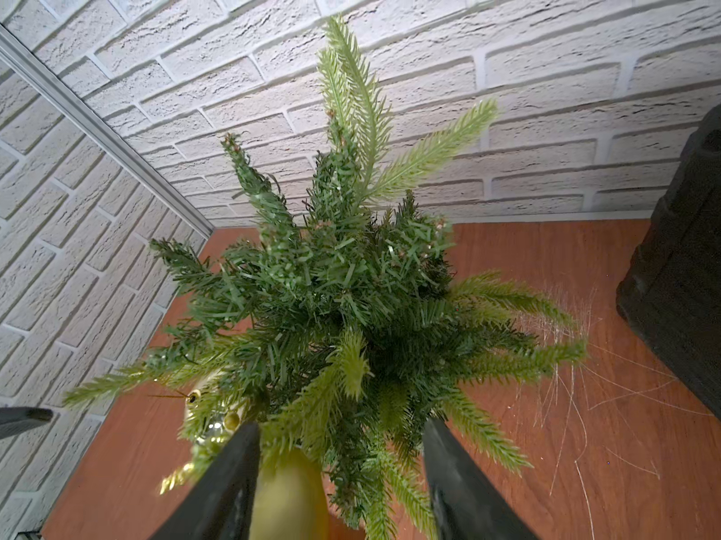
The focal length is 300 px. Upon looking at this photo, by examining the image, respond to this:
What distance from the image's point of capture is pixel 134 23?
43.1 centimetres

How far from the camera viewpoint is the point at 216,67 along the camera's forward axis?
1.512ft

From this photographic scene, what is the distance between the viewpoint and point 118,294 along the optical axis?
684mm

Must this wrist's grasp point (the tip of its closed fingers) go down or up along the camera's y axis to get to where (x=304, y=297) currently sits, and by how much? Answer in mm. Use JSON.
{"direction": "up", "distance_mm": 34}

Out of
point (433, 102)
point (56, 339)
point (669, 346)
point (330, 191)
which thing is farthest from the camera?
point (56, 339)

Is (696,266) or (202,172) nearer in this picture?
(696,266)

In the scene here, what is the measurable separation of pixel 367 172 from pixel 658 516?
1.327 feet

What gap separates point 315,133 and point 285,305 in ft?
1.376

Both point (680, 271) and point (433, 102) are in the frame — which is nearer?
point (680, 271)

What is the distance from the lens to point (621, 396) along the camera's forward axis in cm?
35.7

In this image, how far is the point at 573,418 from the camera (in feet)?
1.191

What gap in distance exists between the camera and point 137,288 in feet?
2.355

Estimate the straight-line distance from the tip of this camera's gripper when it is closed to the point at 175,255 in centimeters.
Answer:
13.5

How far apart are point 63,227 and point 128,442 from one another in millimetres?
431

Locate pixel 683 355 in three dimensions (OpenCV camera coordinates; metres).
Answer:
(0.312, 0.077, 0.316)

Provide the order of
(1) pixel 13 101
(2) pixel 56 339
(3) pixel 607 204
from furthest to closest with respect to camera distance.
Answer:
1. (2) pixel 56 339
2. (1) pixel 13 101
3. (3) pixel 607 204

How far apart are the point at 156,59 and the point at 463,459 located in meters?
0.648

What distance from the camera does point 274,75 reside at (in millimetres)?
449

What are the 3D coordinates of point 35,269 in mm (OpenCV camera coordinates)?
(-627, 0, 547)

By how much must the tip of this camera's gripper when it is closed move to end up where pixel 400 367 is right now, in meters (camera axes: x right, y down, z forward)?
(0.034, 0.019, 0.137)

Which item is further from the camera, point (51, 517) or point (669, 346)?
point (51, 517)

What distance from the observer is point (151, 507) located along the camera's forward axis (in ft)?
1.685

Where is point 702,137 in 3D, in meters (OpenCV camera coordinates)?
(0.220, -0.080, 0.209)

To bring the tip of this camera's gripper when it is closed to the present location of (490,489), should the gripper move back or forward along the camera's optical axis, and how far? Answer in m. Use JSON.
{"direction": "back", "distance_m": 0.027}

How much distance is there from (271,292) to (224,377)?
0.050 m

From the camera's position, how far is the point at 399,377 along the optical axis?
0.234 m

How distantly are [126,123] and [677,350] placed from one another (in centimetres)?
92.9
